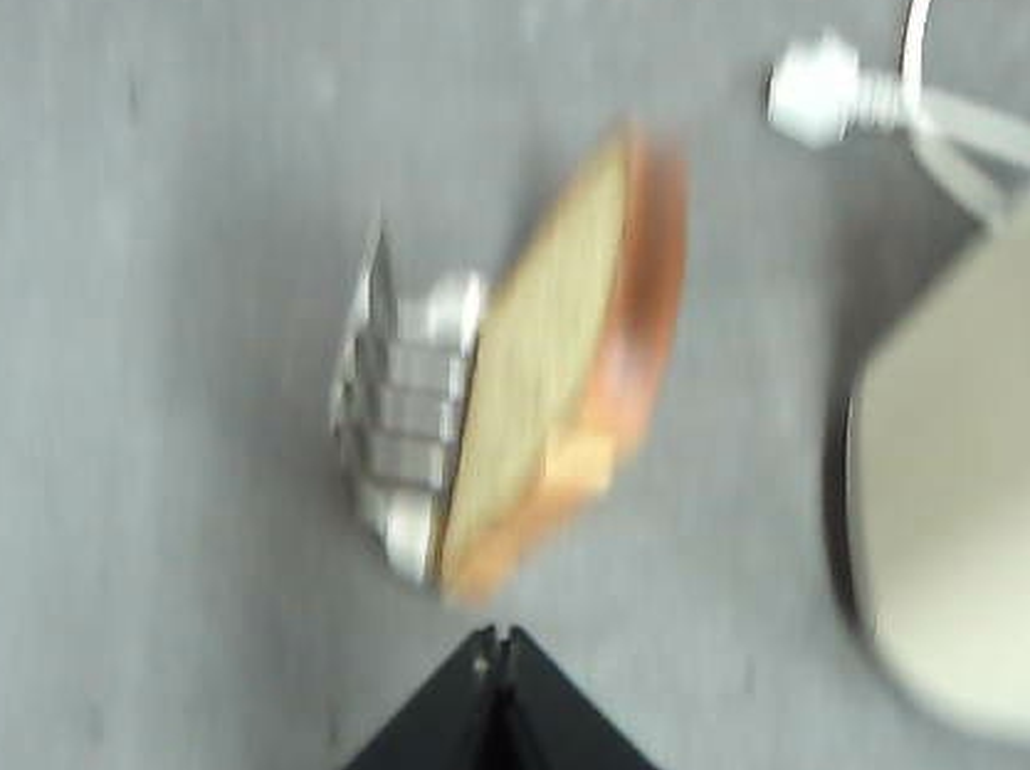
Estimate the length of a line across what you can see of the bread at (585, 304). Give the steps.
Physical size ~ 14.1 cm
Endpoints: (502, 578), (638, 132)
Size in pixels = sqrt((638 - 502)**2 + (578 - 132)**2) = 466 px
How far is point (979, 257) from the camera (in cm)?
35.6
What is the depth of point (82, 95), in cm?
46.0
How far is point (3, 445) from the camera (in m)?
0.387
